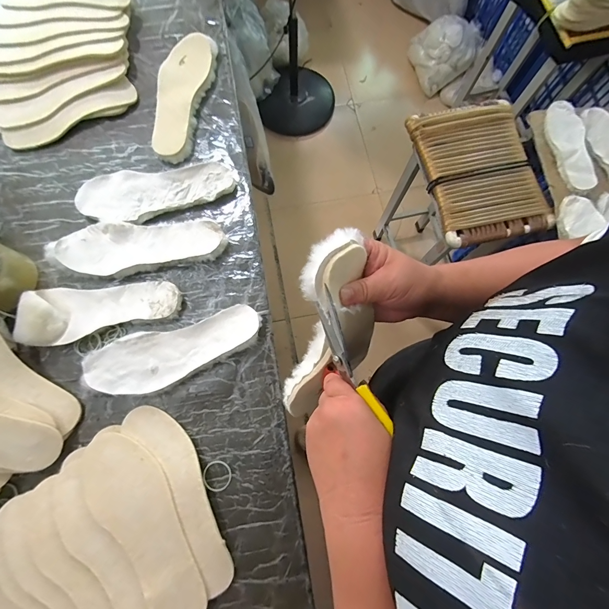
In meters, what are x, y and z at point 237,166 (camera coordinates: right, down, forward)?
(-0.126, -0.258, 0.608)

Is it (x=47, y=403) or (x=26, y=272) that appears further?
(x=26, y=272)

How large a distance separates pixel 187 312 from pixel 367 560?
1.422 ft

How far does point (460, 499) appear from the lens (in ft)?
0.636

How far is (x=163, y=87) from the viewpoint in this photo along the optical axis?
0.623 meters

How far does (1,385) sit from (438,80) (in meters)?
1.957

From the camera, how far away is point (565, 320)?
213 millimetres

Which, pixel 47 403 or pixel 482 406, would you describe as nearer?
pixel 482 406

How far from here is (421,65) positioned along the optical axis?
5.221 ft

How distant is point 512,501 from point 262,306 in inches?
16.57

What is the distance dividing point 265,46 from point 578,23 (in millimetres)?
1054

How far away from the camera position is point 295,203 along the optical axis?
1.445 meters

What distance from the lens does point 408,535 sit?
20.6 centimetres

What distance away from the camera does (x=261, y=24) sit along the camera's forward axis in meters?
1.333

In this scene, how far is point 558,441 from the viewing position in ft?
0.573

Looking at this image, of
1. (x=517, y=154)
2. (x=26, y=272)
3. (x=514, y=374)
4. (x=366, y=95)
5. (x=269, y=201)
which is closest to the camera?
(x=514, y=374)

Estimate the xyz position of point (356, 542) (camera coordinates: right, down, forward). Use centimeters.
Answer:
(3.7, 16.9, 23.0)

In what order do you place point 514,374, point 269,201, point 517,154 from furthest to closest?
point 269,201 > point 517,154 > point 514,374

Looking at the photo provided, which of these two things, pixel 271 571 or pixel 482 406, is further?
pixel 271 571

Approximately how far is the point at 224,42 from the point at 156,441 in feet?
2.545

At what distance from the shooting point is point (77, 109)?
2.031 ft

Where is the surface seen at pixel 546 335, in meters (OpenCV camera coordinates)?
(0.161, 0.021, 0.216)

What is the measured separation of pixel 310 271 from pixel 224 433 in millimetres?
350
